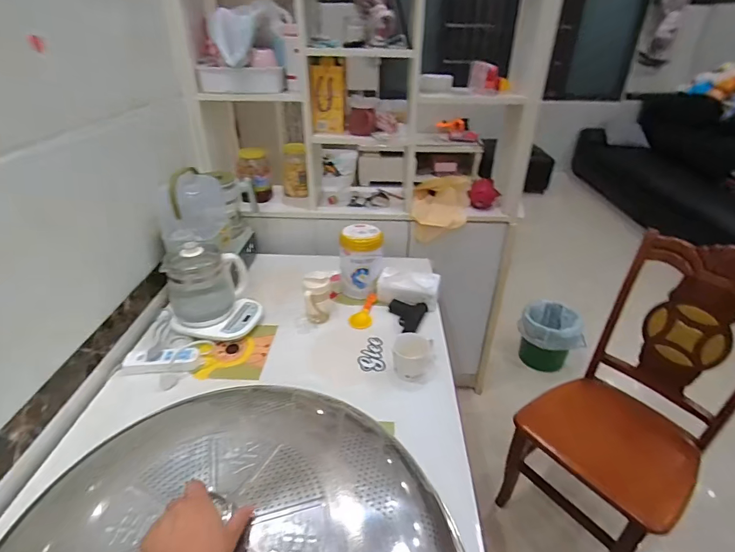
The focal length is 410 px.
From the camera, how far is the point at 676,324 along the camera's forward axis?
4.107ft

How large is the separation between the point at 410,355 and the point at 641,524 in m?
0.754

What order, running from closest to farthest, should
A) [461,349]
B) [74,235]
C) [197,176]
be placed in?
[74,235], [197,176], [461,349]

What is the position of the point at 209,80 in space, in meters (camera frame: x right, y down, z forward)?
(-0.498, -0.618, 1.289)

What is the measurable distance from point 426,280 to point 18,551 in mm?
968

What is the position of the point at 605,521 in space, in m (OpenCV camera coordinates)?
(0.762, 0.786, 1.308)

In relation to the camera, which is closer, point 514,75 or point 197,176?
point 197,176

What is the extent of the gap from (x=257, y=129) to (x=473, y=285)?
1.751 m

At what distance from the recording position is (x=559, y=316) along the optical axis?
2.163 m

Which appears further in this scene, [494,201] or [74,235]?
[494,201]

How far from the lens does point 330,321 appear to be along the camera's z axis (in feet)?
3.668

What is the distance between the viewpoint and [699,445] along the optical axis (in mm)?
1269

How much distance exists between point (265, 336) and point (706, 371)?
1.312 meters

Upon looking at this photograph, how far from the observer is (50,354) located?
2.530ft

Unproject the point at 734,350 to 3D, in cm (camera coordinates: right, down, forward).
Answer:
(105.4, 21.3, 117.2)

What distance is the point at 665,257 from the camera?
1.228m

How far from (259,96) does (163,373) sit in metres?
0.956

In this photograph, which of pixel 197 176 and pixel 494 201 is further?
pixel 494 201

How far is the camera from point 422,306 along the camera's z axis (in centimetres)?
115.7

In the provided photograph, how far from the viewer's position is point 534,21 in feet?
4.109

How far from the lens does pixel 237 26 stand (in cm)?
119.3

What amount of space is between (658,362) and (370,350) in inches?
38.39

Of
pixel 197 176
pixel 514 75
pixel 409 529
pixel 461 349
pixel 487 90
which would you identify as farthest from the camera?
pixel 461 349
